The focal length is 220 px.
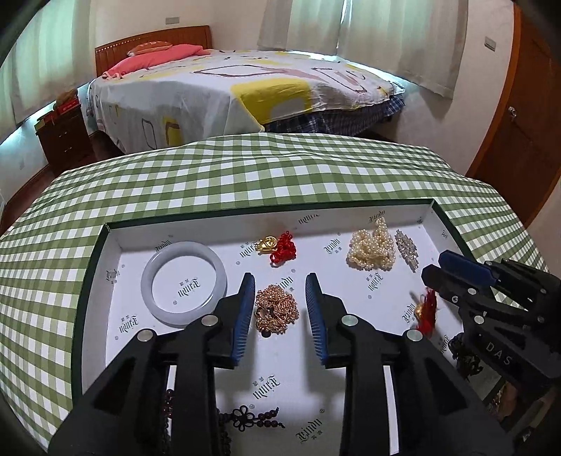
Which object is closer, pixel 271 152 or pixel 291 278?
pixel 291 278

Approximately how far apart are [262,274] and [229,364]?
0.329ft

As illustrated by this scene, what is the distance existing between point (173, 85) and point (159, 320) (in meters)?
0.494

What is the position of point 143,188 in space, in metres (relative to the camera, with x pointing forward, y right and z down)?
(0.223, -0.167, -0.046)

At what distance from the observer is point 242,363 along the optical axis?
0.386 feet

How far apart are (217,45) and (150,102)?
223.3cm

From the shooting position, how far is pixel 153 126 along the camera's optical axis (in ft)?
1.659

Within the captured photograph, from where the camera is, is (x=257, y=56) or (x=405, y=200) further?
(x=257, y=56)

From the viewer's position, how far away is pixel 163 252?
0.156 meters

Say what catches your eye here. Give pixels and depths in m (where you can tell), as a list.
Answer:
- bunched gold chain necklace (276, 310)
- green-and-white checked tablecloth (245, 168): 0.250 m

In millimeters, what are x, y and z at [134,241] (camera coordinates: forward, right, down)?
(157, -128, 13)

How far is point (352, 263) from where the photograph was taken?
177 mm

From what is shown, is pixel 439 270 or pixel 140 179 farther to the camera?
pixel 140 179

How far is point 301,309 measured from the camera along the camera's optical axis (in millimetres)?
147

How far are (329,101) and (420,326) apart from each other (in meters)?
0.589

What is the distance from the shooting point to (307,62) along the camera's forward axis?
87.4 centimetres

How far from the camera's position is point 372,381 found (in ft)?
0.156

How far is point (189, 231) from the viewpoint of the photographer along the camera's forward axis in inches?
6.43
